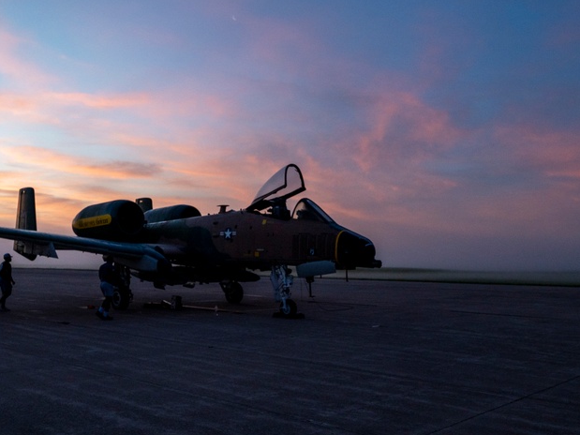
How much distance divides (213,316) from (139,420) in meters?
9.70

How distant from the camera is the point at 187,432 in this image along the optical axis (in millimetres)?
4810

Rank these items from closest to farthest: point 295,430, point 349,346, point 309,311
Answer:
point 295,430 → point 349,346 → point 309,311

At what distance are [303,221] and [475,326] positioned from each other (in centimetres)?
498

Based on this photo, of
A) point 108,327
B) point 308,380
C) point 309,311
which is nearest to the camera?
point 308,380

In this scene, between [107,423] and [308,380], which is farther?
[308,380]

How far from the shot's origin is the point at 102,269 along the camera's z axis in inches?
579

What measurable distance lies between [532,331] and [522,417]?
7.31 meters

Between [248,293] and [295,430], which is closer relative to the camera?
[295,430]

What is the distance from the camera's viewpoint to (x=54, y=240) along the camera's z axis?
15381 millimetres

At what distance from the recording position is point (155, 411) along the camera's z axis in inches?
217

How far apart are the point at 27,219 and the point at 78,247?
843 centimetres

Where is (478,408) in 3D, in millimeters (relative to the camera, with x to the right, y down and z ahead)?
(2029, 2065, 5806)

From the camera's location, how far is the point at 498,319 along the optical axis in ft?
47.5

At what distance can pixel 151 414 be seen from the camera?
5.36m

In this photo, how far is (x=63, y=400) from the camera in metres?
5.83

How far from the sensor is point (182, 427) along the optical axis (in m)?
4.97

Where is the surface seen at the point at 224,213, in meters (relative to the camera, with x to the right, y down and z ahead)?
(-2.05, -0.11, 16.67)

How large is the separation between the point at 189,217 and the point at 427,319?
8709 mm

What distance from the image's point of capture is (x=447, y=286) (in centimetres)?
3141

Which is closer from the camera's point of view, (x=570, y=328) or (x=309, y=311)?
(x=570, y=328)

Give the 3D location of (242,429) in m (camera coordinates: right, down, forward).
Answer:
(-0.45, 1.98, 4.92)

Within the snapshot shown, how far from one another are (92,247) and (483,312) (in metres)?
11.8
